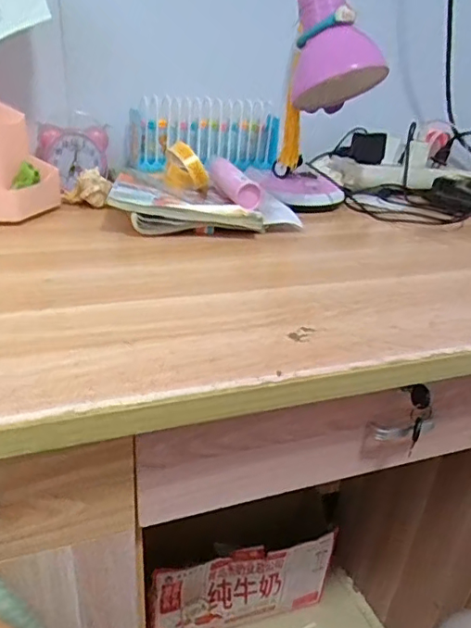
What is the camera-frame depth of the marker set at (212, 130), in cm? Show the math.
Edge pixels: (127, 134), (280, 134)
True size across the line of sight ≈ 23.2 cm
Size in the image = 280 - 127 = 153 px
Focal length ≈ 540 px
Depth = focal length * true size / size in the image = 540 * 23.2 / 153 = 81.9 cm
